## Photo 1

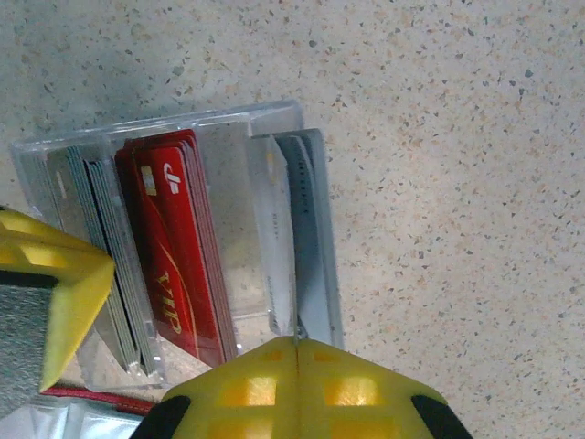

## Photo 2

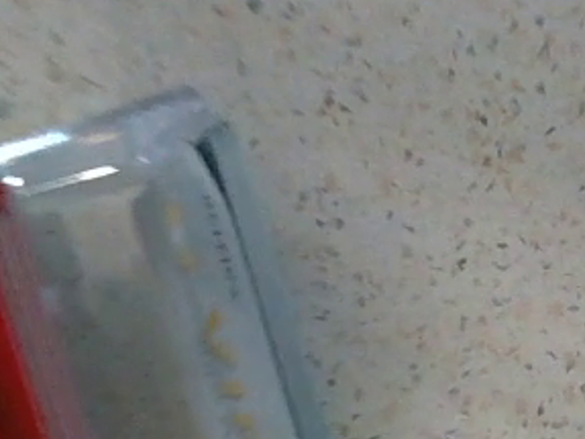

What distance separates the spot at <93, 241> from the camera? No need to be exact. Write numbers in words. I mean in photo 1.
thirteen centimetres

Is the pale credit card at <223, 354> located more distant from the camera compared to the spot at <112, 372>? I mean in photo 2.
no

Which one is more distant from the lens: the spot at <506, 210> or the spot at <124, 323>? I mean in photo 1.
the spot at <506, 210>

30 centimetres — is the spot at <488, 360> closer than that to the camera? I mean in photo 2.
yes

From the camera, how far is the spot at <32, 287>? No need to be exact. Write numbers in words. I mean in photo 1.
eight centimetres

